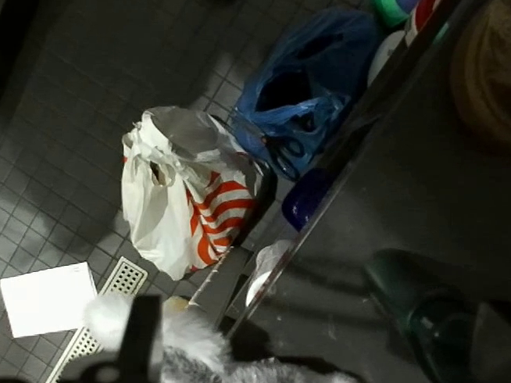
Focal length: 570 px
The true width of the white plastic bag at pixel (184, 192) is 235 mm.
